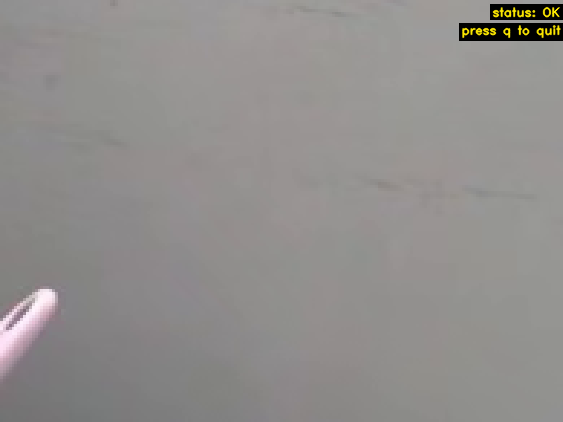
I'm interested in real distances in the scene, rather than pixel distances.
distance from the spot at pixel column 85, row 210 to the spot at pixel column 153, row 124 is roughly 10.0 cm
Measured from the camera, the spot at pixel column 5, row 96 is 75.5 cm away.
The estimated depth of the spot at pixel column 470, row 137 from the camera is 76.0 cm.
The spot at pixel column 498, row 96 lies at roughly 75.3 cm from the camera.
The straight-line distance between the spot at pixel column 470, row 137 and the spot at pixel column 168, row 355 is 33.4 cm.
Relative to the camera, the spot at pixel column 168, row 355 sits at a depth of 80.4 cm.
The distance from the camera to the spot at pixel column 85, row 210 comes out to 77.5 cm.
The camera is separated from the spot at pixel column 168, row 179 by 76.8 cm.
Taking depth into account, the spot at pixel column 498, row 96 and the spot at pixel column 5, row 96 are 42.6 cm apart.
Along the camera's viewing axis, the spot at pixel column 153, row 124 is 75.8 cm out.
